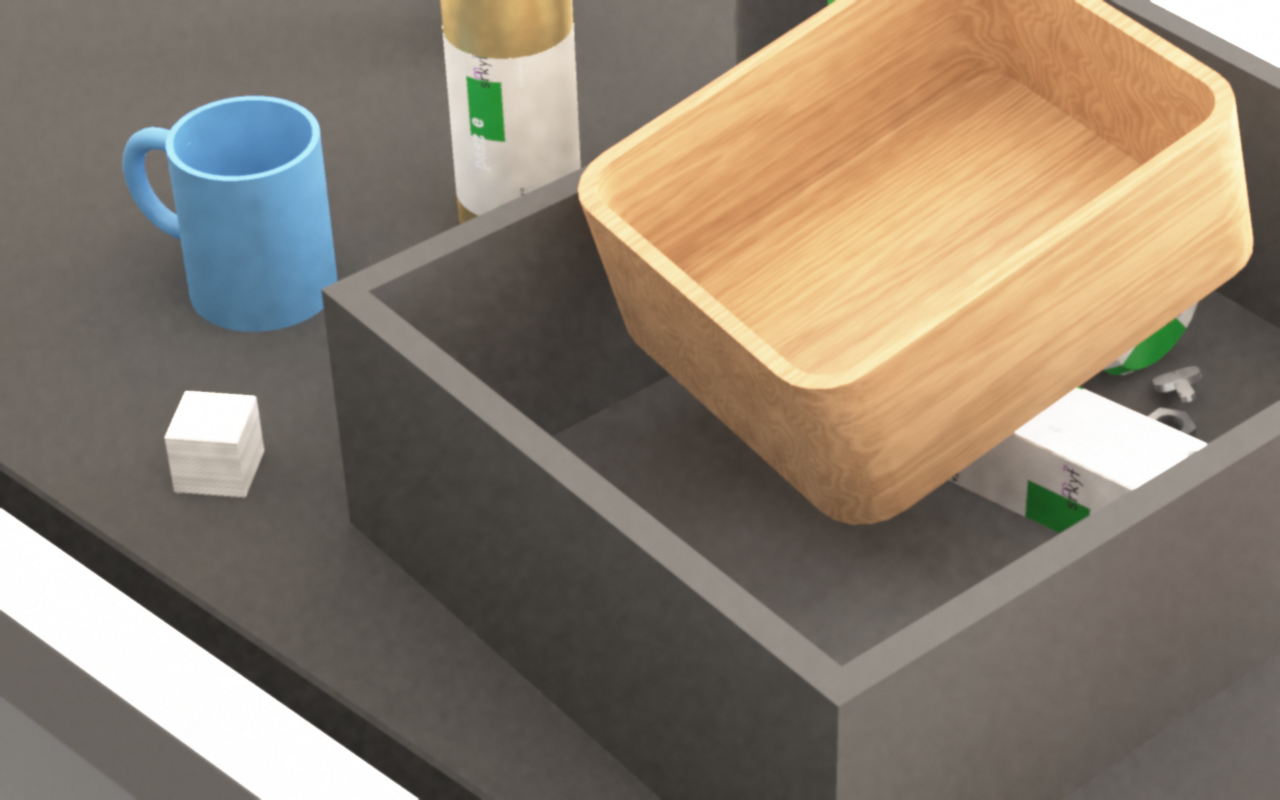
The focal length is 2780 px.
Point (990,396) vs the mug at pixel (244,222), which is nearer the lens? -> point (990,396)
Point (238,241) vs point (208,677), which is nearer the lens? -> point (238,241)
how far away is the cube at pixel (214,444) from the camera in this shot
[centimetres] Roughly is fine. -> 115 centimeters
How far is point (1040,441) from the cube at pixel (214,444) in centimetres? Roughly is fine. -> 34 centimeters
